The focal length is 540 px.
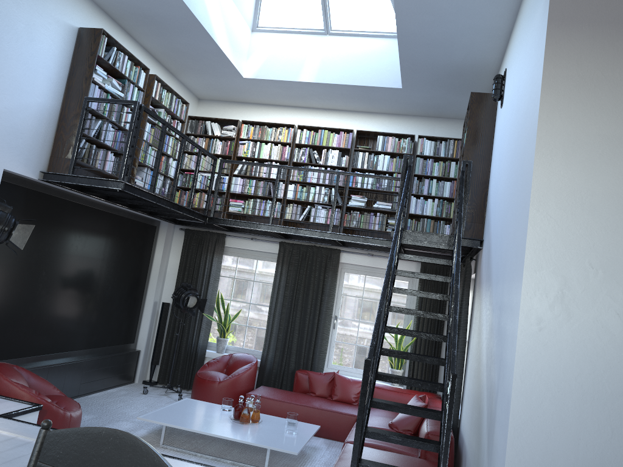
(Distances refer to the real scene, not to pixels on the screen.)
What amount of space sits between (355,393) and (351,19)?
495cm

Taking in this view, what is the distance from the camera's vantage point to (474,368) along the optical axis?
501 centimetres

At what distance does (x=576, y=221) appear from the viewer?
10.0 feet

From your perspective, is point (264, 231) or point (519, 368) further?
point (264, 231)

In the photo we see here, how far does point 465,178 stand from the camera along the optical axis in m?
5.80

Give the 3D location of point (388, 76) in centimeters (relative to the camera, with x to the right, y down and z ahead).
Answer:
(102, -181, 718)

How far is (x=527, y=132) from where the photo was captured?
3531 millimetres

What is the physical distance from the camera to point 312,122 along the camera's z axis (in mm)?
8401

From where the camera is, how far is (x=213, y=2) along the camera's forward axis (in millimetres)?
6379

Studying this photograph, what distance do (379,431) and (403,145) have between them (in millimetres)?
4767

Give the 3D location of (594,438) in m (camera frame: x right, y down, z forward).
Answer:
(1.50, 1.20, 2.86)

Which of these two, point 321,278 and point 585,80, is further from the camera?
point 321,278

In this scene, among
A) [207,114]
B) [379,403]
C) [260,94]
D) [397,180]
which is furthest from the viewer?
[207,114]

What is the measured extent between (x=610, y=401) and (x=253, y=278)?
5987mm

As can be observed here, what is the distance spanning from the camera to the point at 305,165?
8117 mm

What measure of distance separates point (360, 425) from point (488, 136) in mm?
3567

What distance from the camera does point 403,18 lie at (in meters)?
5.37

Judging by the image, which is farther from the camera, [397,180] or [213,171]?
[213,171]

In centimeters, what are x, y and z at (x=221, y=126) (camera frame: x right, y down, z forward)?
(-145, -137, 869)

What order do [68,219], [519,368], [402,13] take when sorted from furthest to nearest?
[68,219]
[402,13]
[519,368]

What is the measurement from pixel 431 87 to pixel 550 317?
4510mm

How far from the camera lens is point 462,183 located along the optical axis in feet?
18.2

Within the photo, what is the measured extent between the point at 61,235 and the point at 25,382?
6.21 ft
